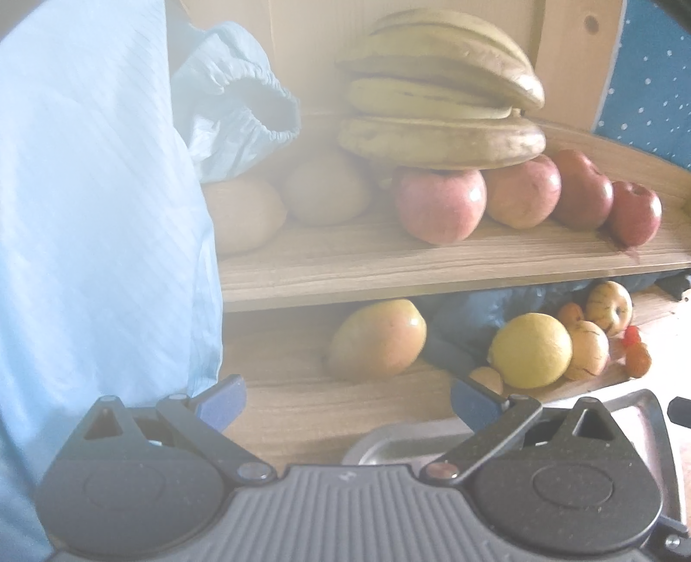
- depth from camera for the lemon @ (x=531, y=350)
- 0.224 m
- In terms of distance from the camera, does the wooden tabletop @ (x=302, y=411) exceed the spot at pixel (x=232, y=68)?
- yes
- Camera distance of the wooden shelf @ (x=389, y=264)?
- 0.239 m
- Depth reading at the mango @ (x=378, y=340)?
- 0.243 m
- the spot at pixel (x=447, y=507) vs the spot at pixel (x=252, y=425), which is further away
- the spot at pixel (x=252, y=425)
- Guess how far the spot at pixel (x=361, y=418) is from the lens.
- 0.235 m
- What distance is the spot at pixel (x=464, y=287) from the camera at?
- 0.234 m
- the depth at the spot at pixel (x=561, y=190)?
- 0.245 m
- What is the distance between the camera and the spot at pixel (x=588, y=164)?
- 0.237 m
